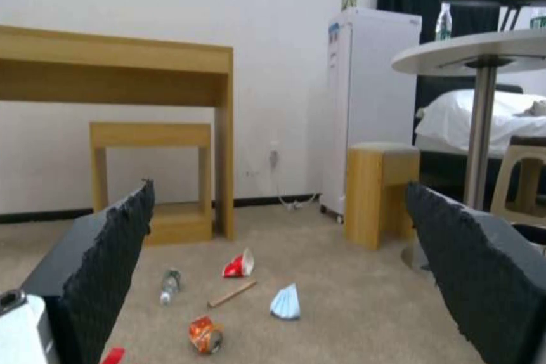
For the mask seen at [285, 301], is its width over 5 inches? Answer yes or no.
No
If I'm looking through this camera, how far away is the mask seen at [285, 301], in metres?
About 0.998 metres.
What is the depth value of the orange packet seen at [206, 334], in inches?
It's 33.0 inches away.
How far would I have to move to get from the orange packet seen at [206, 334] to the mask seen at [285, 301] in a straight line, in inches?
Roughly 11.2 inches in a straight line.
